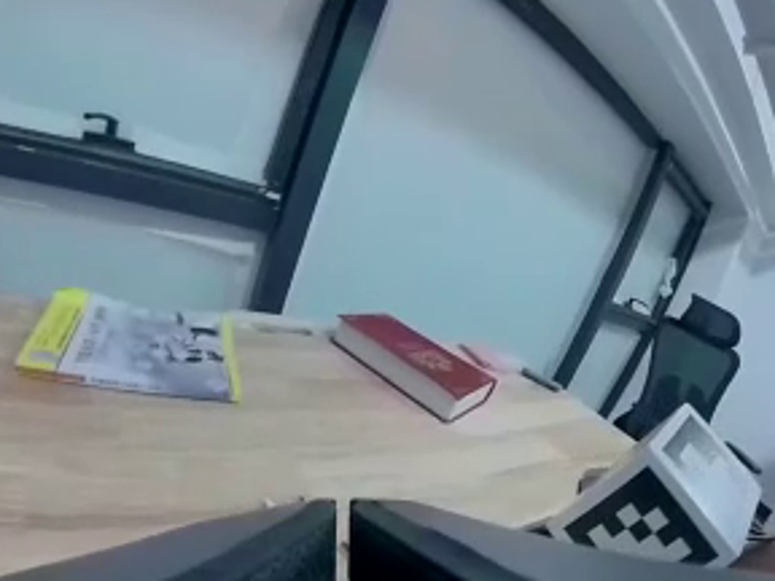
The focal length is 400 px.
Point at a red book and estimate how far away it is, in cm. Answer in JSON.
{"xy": [429, 372], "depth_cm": 64.8}
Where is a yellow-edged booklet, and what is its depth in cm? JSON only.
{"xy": [87, 340], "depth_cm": 46.1}
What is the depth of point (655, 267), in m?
2.19
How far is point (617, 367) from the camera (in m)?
2.46
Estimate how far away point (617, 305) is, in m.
2.04
